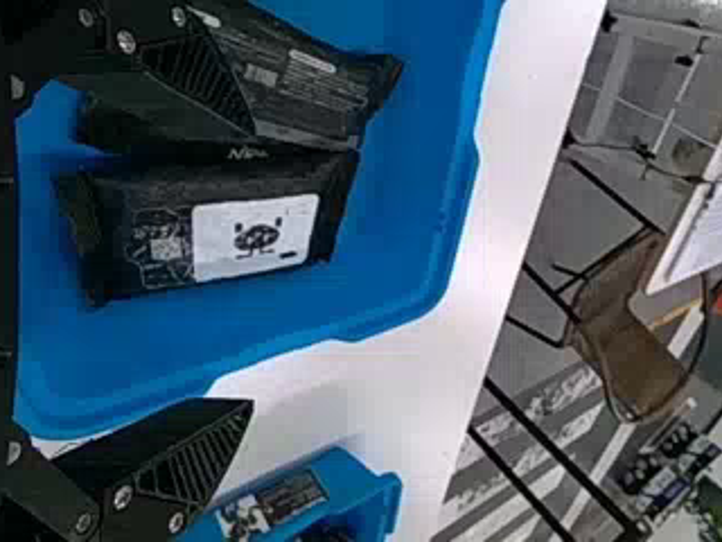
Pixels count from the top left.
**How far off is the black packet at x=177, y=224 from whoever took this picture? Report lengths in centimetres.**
24.3 cm

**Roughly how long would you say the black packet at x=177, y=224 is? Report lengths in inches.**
5.5 in

